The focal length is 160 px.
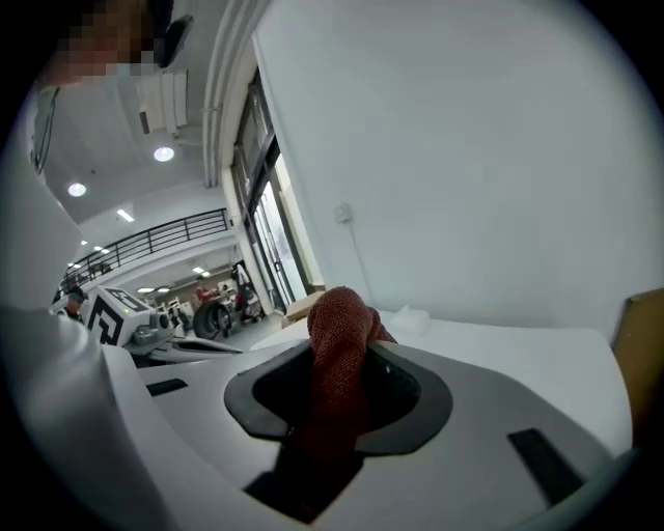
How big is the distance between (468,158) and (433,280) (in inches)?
15.93

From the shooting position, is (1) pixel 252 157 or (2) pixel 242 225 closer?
(1) pixel 252 157

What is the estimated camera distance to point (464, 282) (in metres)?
0.416

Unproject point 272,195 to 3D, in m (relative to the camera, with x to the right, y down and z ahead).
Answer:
(-0.893, -0.937, 1.928)

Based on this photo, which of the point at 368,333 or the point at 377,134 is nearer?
the point at 368,333

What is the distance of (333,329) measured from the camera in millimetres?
90

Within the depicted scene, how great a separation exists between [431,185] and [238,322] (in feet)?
14.517

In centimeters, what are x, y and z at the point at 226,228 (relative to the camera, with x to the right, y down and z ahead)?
(-337.1, -108.9, 409.1)

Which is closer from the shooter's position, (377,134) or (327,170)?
(377,134)

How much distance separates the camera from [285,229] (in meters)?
1.901

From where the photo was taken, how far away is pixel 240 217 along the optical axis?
12.377ft

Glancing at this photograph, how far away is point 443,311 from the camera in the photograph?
495 mm

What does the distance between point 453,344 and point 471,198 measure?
399 millimetres

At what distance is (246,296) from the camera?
135.95 inches

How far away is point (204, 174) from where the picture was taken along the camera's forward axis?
135.18 inches

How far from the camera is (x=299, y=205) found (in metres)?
0.996

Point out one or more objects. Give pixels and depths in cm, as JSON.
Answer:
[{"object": "rust-red cloth", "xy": [340, 332], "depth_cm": 8.8}]

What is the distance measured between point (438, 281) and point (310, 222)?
31.25 inches
